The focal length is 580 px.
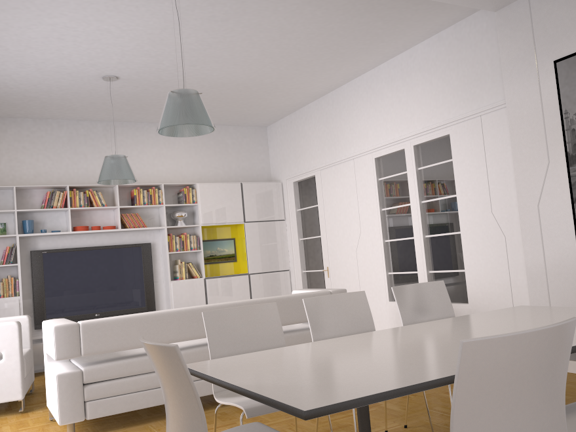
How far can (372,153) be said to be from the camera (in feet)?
24.6

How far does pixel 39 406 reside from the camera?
558 centimetres

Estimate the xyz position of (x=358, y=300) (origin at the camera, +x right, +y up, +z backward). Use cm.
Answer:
(46, -55, -381)

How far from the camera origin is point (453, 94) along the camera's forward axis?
6.20m

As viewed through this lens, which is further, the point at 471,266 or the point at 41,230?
the point at 41,230

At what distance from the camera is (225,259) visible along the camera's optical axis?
9398mm

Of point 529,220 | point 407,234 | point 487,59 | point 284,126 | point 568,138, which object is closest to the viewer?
point 568,138

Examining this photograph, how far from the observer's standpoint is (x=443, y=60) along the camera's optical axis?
630 cm

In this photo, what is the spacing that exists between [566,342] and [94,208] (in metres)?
7.47

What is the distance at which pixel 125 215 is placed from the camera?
8505mm

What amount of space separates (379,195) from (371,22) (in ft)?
7.59

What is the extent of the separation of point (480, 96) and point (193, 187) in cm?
481

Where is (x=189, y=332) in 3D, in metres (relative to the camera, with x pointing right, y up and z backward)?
(-0.81, -0.96, -4.79)

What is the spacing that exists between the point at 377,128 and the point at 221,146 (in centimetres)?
321

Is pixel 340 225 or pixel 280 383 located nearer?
pixel 280 383

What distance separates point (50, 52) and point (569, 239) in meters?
5.29

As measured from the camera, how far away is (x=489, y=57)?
18.8 ft

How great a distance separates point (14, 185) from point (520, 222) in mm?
6601

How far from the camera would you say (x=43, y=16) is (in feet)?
16.9

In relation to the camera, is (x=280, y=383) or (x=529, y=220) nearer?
(x=280, y=383)

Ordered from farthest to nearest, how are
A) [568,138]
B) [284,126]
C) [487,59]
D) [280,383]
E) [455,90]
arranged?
[284,126]
[455,90]
[487,59]
[568,138]
[280,383]

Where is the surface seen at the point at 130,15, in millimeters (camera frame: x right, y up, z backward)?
(-1422, 1815, -5285)

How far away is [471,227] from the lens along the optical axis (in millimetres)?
6053
